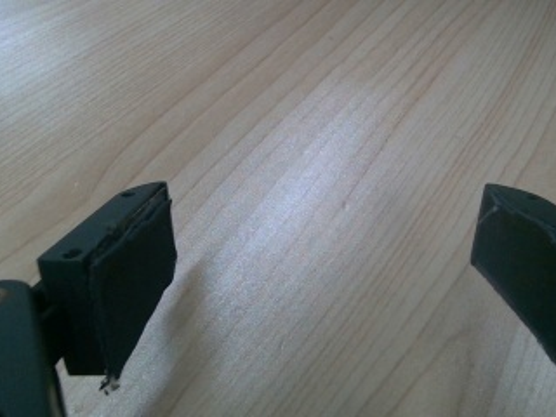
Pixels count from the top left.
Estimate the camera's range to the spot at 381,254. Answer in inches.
That's 4.9 in.
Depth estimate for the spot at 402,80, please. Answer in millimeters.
About 159 mm from the camera.
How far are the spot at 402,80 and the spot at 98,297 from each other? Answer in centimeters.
Just about 14.3 cm.
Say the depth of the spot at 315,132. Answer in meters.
Approximately 0.146 m.
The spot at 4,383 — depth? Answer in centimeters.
The camera is 5.2 cm from the spot at 4,383.
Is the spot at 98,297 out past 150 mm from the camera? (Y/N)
N
